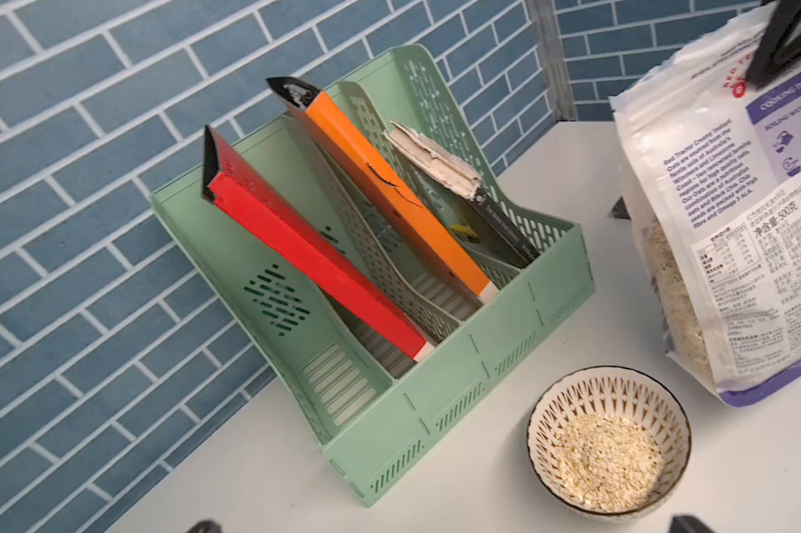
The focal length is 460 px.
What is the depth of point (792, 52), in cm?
22.9
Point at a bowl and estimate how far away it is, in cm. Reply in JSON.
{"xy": [607, 391], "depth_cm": 36.5}
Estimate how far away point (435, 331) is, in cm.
52.9
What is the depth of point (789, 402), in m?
0.350
